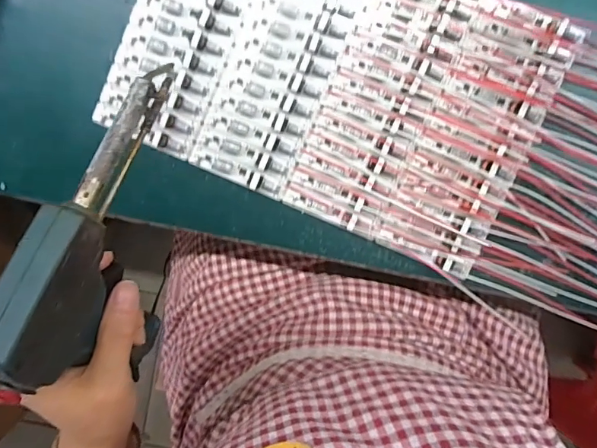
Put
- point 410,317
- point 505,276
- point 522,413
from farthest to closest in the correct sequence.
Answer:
point 410,317, point 505,276, point 522,413

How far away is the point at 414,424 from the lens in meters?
0.278

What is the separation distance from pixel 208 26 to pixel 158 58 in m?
0.043

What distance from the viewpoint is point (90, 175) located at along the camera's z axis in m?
0.236

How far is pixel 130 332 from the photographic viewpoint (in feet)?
0.879

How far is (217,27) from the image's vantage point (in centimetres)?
30.5

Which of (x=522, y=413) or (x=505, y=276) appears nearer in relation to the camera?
(x=522, y=413)

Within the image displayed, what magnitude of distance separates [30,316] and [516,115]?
31.9 cm

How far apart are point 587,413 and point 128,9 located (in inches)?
32.01

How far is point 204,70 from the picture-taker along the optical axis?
0.312m

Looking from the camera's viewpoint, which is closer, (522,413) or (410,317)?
(522,413)

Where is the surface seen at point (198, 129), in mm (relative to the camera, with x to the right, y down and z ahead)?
(-75, -71, 324)

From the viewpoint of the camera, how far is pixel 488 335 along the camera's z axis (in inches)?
17.57

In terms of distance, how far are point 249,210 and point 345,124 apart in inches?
3.77

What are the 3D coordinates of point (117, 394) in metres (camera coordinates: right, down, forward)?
(-0.104, 0.095, 0.263)

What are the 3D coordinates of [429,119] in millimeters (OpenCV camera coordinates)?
(94, -78, 327)

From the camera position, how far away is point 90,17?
30.4cm

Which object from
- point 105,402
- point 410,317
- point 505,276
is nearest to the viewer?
point 105,402

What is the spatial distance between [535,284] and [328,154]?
18.5cm

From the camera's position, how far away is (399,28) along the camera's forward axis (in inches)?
12.08

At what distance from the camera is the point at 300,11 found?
307 millimetres

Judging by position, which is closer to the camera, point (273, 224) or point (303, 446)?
point (303, 446)

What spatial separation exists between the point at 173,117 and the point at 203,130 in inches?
0.93
